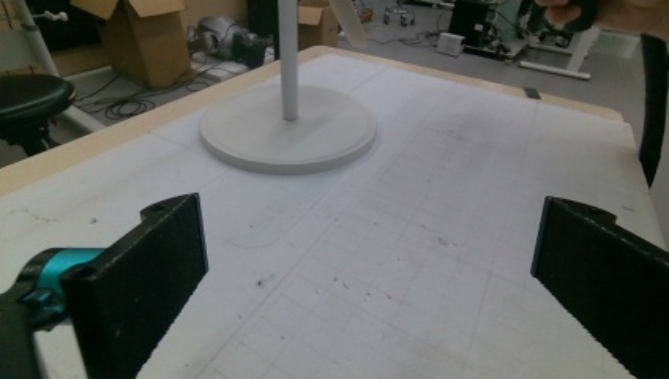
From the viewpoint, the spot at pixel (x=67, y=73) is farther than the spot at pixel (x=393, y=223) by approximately 1757 millimeters.
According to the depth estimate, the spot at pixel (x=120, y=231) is 269 millimeters from the camera.
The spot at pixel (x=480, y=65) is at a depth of 2700 millimeters.
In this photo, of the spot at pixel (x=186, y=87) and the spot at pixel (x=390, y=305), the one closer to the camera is the spot at pixel (x=390, y=305).
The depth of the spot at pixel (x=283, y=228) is 282 millimeters.
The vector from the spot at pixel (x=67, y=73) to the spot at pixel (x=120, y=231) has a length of 2409 millimeters.
